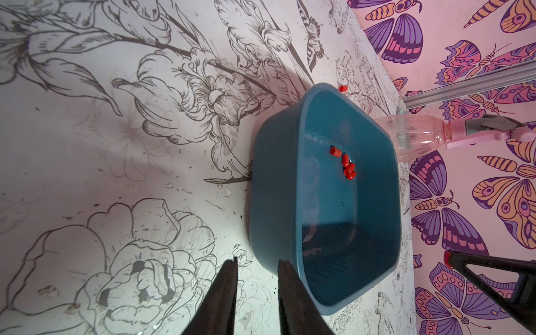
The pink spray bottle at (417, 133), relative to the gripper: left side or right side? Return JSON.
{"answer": "right"}

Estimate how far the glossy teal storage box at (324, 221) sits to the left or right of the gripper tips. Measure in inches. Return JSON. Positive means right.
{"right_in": 3.5}

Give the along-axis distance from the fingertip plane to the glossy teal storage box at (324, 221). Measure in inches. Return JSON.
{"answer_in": 5.0}

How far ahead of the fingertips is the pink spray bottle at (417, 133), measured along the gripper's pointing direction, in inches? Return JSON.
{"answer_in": 8.9}

